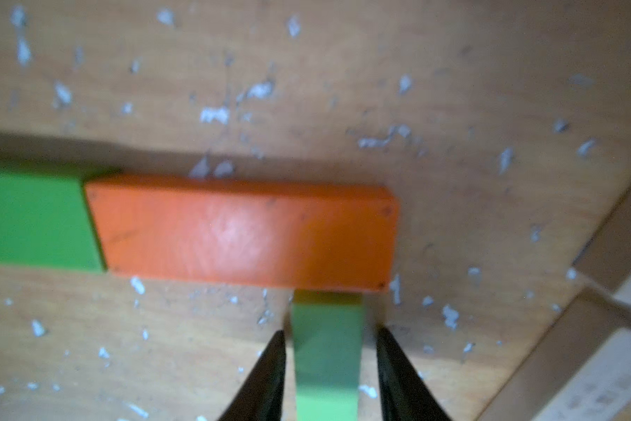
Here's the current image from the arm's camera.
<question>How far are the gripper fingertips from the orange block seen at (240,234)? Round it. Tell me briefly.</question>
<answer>Looks like 2 inches.</answer>
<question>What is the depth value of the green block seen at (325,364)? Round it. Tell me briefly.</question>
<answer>3 inches from the camera.</answer>
